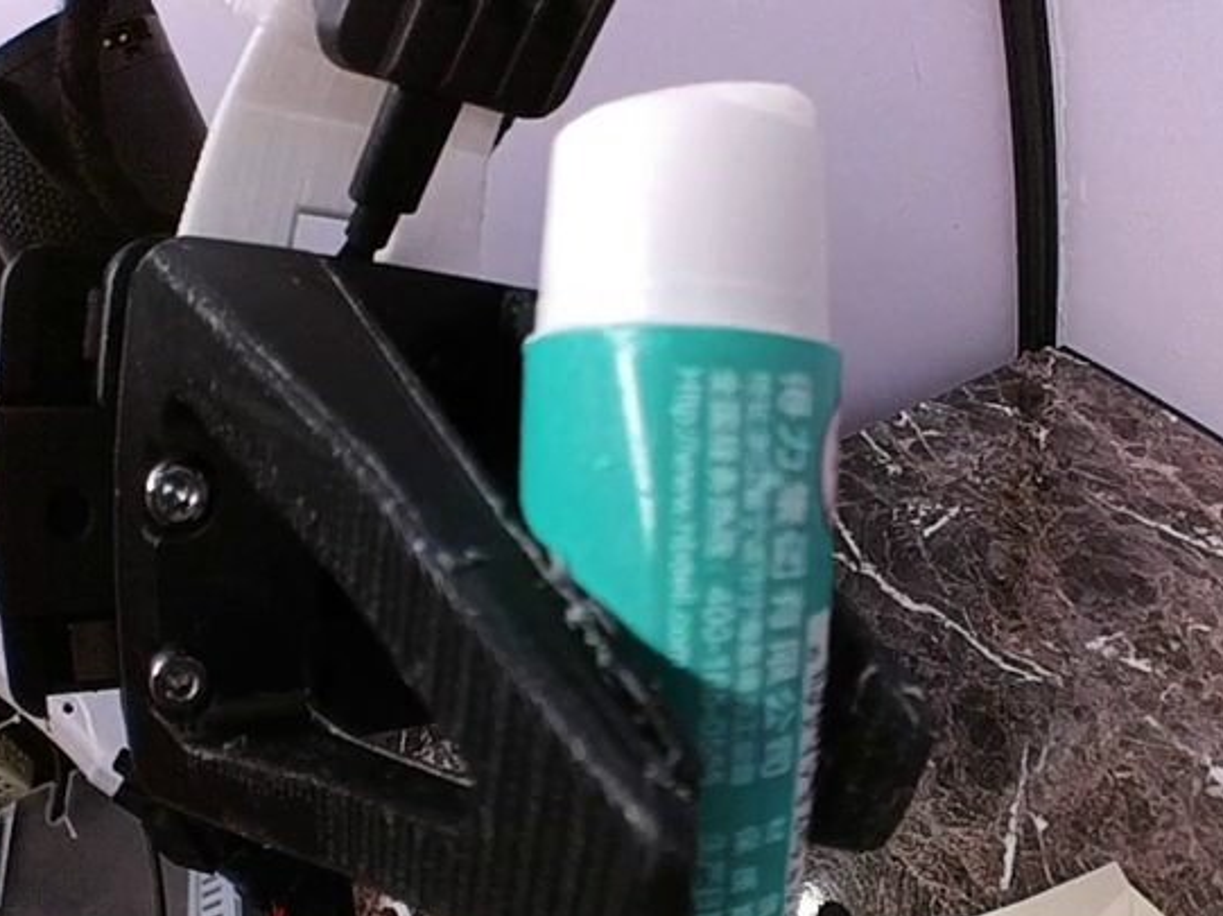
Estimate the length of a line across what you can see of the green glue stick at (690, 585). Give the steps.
Real size: about 1.7 cm
Opposite edges: (578, 582), (831, 590)
Apparent size = sqrt((831 - 578)^2 + (590 - 582)^2) = 253 px
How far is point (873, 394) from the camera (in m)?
0.662
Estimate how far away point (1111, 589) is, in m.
0.443
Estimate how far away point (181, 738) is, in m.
0.070
